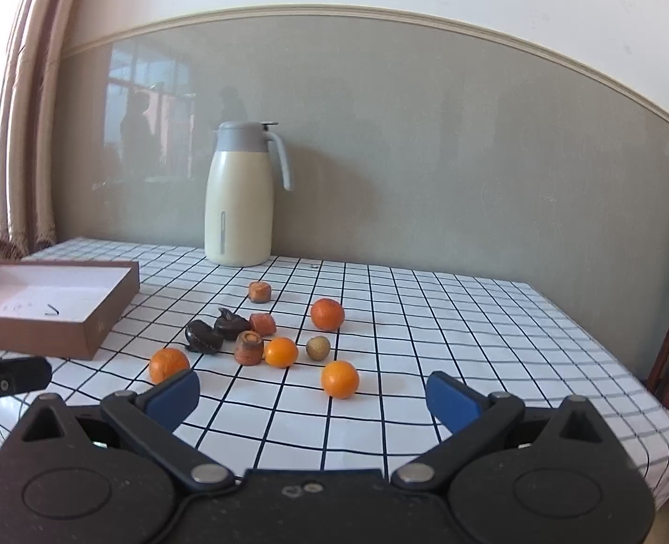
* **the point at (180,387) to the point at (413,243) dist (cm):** 68.5
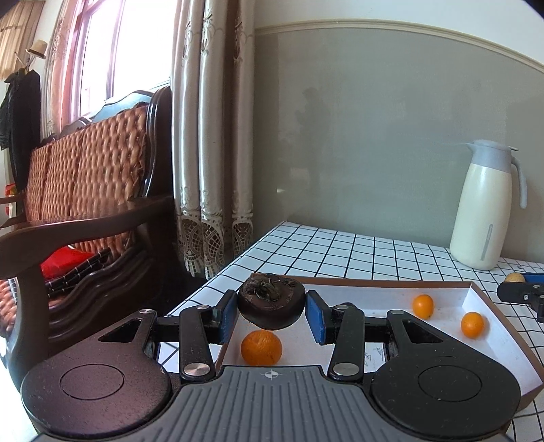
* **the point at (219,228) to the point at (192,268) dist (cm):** 14.6
